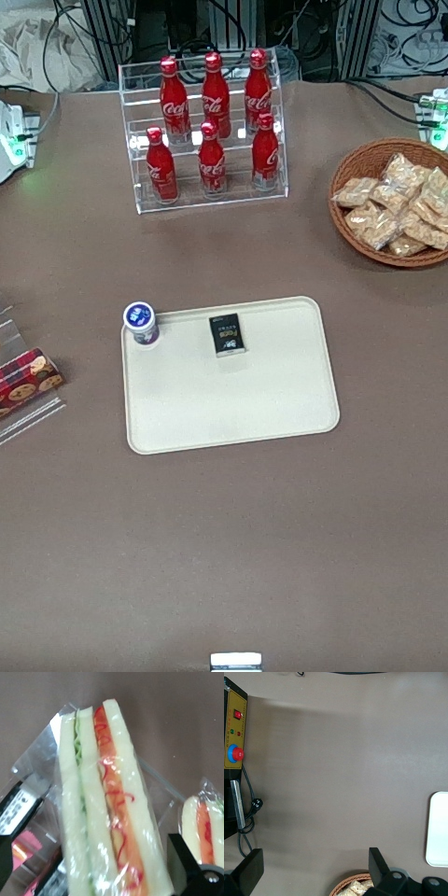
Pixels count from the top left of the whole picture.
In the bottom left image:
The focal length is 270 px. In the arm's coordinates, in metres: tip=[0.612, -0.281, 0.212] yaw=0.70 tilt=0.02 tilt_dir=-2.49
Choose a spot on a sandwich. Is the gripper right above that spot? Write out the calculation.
Sandwich: pixel (108, 817)
Spot straight below the gripper: (91, 836)
Error right in the image: about 0.010 m
Error up in the image: about 0.012 m
Image right, in the arm's axes = (cos(yaw), sin(yaw)) = (cos(0.70), sin(0.70)) = (0.765, 0.644)
Image up, in the arm's axes = (-sin(yaw), cos(yaw)) = (-0.644, 0.765)
Move = error right * image right + error up * image up = 0.010 * (0.765, 0.644) + 0.012 * (-0.644, 0.765) = (0.000, 0.016) m
Target = tip + move = (0.612, -0.281) + (0.000, 0.016) = (0.612, -0.265) m
Distance to move = sqrt(0.000^2 + 0.016^2) = 0.016 m
Lined up (within 0.02 m)? 0.016 < 0.02, so yes
